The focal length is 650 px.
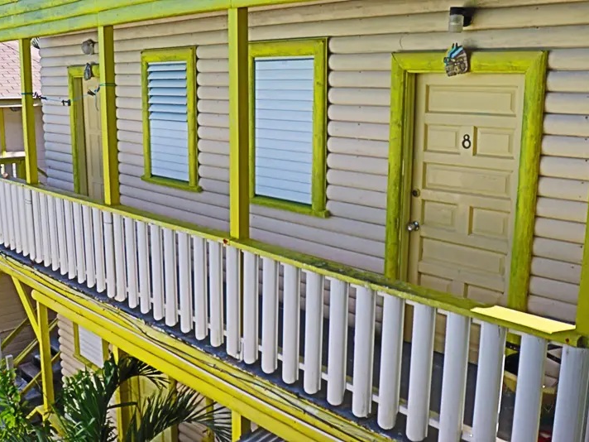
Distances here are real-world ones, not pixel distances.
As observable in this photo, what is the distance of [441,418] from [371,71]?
9.17 ft

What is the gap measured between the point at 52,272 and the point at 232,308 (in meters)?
2.78

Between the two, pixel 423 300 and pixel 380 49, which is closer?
pixel 423 300

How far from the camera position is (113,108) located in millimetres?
5459

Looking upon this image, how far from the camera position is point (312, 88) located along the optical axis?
5.53 metres

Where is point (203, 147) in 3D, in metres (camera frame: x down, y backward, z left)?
(-0.79, -7.02, 0.98)

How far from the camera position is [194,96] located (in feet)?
22.9

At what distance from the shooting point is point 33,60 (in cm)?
2018

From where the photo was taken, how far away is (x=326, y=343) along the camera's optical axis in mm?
4944

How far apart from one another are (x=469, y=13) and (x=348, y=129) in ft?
4.50

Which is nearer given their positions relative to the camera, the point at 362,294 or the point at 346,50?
the point at 362,294

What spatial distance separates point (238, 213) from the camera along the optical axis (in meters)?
4.37

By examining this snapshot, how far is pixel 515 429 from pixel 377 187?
8.26 feet

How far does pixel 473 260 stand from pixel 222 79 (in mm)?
3310

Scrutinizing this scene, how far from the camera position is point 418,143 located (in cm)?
481

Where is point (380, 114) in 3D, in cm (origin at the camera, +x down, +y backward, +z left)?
(-81, -500, -66)

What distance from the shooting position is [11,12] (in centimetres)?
698

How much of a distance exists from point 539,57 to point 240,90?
1.87 meters

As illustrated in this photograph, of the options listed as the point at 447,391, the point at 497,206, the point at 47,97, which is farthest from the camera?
the point at 47,97

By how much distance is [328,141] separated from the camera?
5.47 metres

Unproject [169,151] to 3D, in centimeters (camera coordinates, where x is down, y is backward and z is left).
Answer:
(-80, -749, 142)

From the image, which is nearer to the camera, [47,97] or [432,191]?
[432,191]

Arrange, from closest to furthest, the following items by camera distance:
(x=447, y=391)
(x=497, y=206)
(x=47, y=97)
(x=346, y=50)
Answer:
(x=447, y=391), (x=497, y=206), (x=346, y=50), (x=47, y=97)
